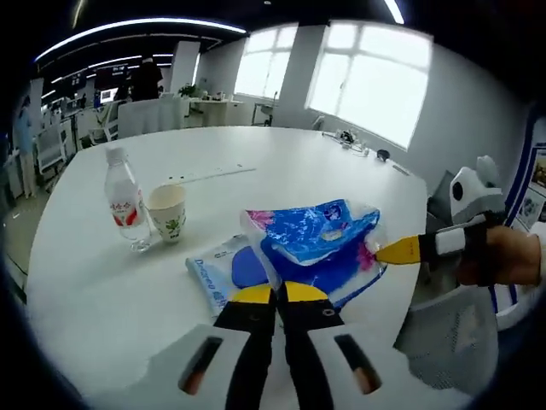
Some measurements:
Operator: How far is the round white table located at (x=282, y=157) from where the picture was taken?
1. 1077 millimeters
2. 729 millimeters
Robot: 2.
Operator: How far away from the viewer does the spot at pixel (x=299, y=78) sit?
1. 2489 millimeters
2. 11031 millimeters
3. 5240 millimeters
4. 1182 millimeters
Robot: 1.
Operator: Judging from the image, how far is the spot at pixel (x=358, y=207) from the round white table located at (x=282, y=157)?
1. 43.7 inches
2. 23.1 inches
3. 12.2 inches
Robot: 2.
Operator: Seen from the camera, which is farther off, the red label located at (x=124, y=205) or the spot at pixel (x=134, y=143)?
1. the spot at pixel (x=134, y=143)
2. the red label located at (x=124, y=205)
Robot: 1.
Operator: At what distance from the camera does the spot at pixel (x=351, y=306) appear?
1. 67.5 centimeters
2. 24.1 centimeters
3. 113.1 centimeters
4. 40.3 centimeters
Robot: 2.
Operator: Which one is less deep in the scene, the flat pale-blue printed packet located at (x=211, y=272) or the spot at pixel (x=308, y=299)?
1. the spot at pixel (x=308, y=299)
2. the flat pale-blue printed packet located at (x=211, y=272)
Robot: 1.
